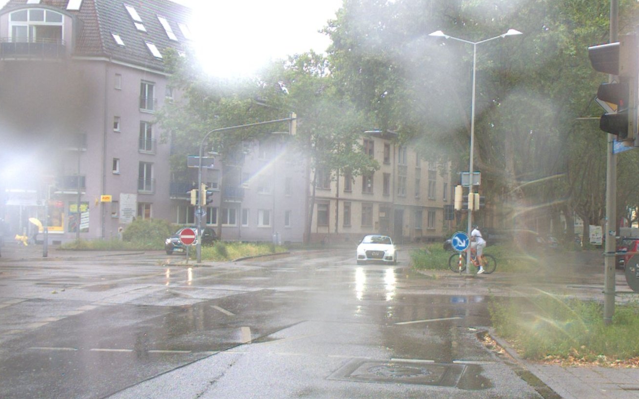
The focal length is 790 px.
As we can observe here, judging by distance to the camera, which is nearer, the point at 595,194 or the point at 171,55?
the point at 595,194

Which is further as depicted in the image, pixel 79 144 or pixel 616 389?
pixel 79 144

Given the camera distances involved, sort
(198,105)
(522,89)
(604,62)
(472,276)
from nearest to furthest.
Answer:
(604,62) → (472,276) → (522,89) → (198,105)

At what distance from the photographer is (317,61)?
6515 cm

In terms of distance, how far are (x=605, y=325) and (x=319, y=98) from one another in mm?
55466

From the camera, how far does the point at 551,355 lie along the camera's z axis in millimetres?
9022

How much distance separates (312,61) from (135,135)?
15.6m

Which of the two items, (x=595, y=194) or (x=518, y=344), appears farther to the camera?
(x=518, y=344)

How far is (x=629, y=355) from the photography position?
29.5 ft

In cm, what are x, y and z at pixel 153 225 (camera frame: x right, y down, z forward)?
(-1025, 157, 4959)

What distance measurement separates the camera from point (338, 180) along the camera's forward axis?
255ft

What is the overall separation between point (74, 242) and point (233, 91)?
14.7 meters

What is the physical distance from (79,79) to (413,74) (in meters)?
28.7

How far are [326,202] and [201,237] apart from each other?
43347mm

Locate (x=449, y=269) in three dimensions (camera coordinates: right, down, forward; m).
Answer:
(5.28, 2.71, 31.75)

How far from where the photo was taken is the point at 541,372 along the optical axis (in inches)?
327

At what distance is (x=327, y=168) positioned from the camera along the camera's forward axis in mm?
64456

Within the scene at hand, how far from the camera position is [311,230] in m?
73.6

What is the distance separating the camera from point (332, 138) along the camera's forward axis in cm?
6508

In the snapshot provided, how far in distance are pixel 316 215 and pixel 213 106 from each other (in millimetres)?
24272

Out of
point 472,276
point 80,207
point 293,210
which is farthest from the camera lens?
point 293,210

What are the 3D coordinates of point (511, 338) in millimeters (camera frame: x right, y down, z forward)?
(2569, 1781, 10361)

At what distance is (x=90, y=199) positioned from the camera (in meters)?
53.8
